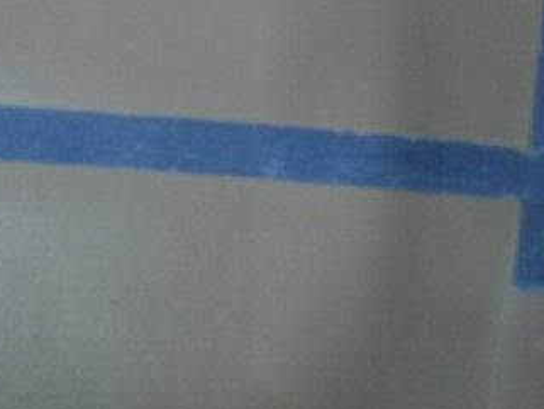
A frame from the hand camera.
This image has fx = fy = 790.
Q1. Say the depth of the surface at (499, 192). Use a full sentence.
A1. The distance between the camera and the surface at (499, 192) comes out to 155 mm.

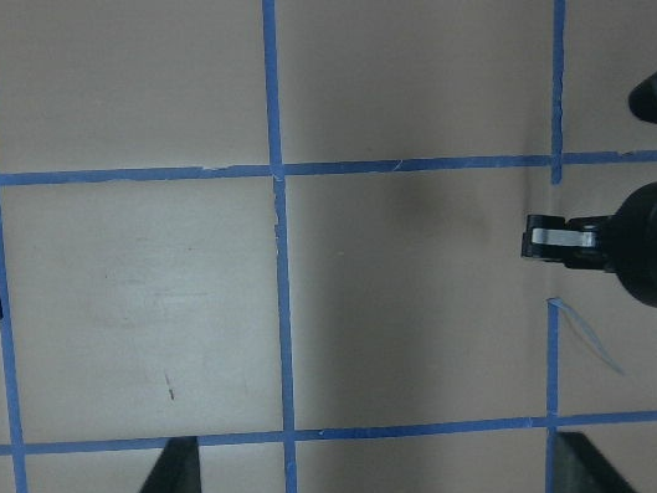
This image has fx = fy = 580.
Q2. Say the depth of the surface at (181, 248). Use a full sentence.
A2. The distance between the camera and the surface at (181, 248) comes out to 494 mm.

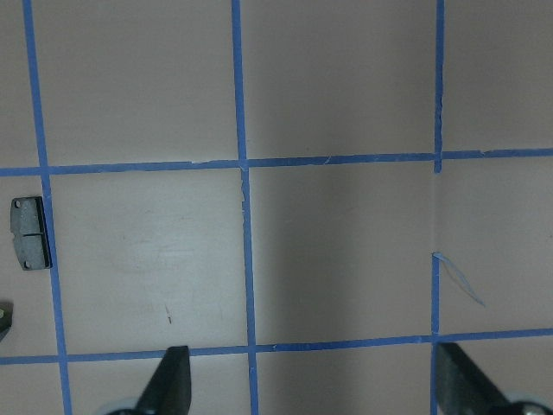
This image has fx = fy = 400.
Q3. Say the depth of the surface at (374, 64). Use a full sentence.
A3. The distance between the camera and the surface at (374, 64) comes out to 482 mm.

